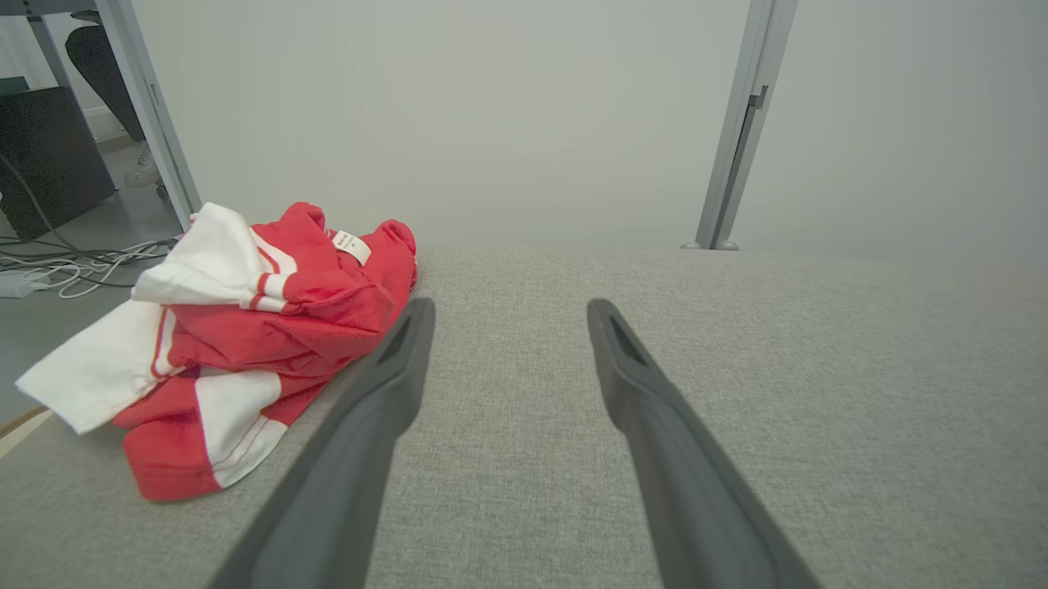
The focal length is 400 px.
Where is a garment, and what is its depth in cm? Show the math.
Pixel: (259, 309)
Opposite edges: (167, 259), (305, 406)
Size in pixels = √((305 - 167)² + (406 - 259)²) = 202 px
Real size ≈ 10.7 cm
Depth = focal length · real size / size in pixels = 400 · 10.7 / 202 = 21.2 cm
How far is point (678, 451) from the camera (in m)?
0.065
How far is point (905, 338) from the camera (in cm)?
28.0
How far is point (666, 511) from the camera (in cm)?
6.2
